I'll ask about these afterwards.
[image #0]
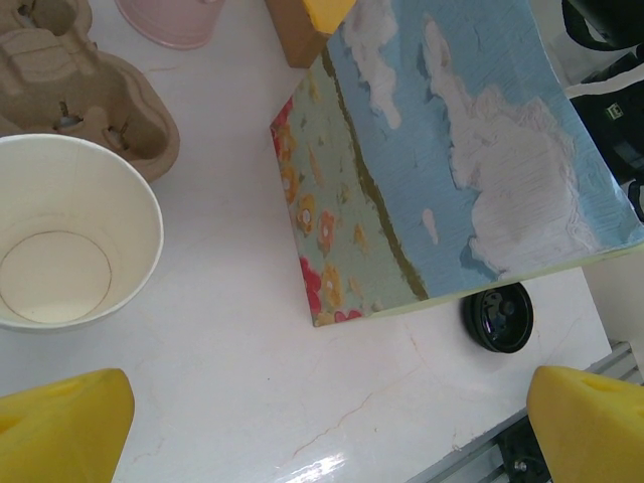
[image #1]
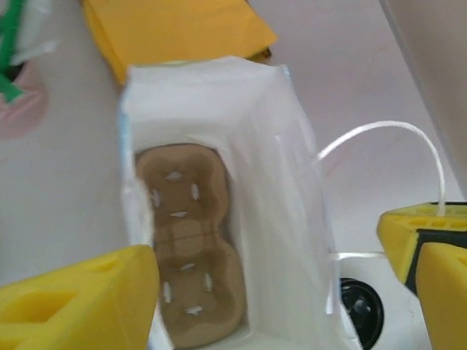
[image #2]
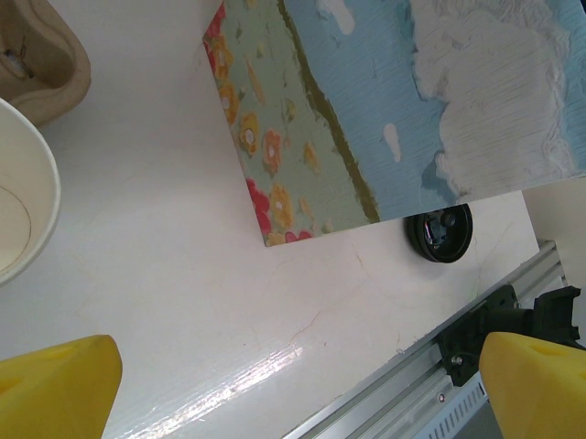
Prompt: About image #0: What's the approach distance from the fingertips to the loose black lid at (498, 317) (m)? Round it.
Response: 0.33 m.

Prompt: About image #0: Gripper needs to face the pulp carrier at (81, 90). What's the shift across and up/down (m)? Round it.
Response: Left by 0.18 m and up by 0.05 m.

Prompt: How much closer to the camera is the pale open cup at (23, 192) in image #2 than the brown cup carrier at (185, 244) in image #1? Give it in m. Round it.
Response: 0.21 m.

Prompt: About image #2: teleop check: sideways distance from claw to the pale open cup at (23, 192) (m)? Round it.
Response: Left by 0.16 m.

